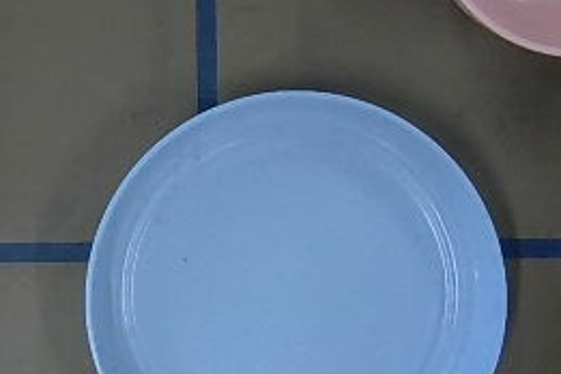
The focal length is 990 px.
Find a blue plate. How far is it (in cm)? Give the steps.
Location: (299, 291)
Edges: (87, 301), (506, 301)
Apparent size = 506 - 87 = 419 px
Physical size ≈ 20.4 cm
Depth = focal length · physical size / apparent size = 990 · 20.4 / 419 = 48.2 cm
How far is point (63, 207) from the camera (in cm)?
50.2
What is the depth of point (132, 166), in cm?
50.2
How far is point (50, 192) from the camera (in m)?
0.50
